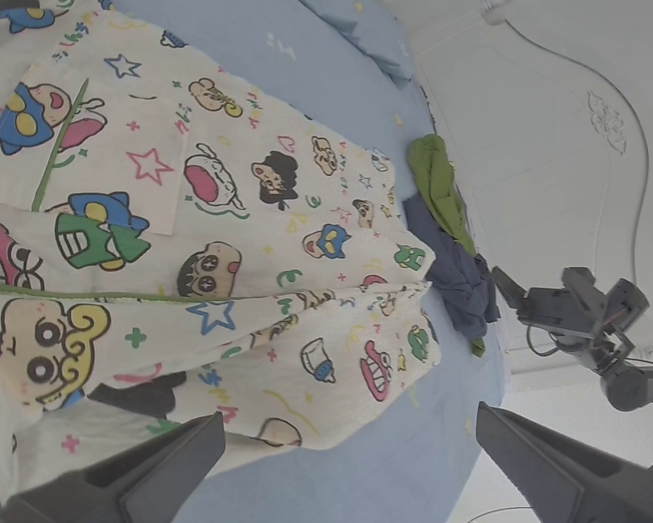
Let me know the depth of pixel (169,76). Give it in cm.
Looks like 17.2 cm.
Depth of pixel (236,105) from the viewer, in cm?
Around 21.5 cm.
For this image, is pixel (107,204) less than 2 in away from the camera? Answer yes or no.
no
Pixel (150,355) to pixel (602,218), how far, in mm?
roughly 984 mm
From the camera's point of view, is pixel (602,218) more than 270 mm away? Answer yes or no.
yes
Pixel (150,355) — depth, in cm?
About 11.2 cm from the camera.
